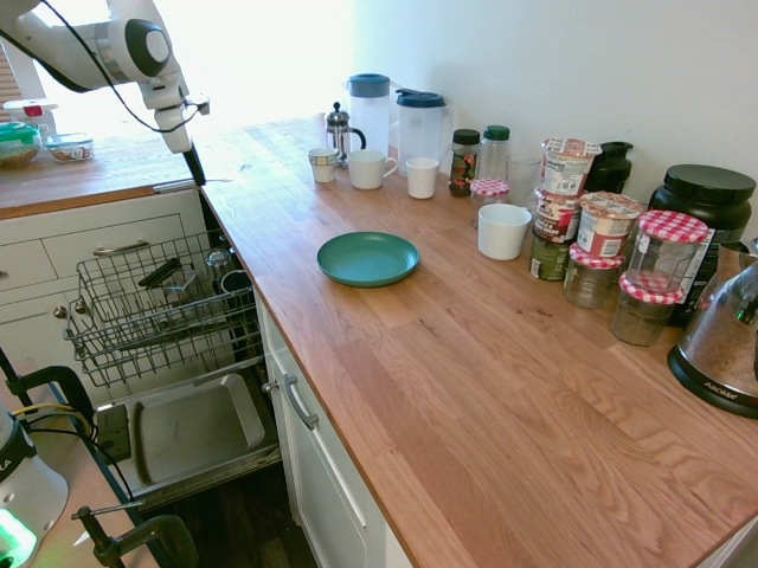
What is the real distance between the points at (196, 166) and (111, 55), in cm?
26.2
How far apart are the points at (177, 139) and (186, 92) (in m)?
0.100
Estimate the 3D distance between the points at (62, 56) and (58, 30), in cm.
4.2
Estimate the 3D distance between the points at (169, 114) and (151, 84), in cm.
6.9
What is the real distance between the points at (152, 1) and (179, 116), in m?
0.192
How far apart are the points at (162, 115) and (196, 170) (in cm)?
15.3
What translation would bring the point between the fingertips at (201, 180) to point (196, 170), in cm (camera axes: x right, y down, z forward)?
-0.2, -1.4, -2.8
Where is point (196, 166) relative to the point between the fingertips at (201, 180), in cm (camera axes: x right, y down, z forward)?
0.1, -2.2, -3.4
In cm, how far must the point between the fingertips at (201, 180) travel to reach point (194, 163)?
4.6
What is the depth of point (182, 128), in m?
0.829
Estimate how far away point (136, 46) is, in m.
0.716
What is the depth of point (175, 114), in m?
0.819
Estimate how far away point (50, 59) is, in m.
0.699
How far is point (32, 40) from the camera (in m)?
0.652
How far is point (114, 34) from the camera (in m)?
0.707
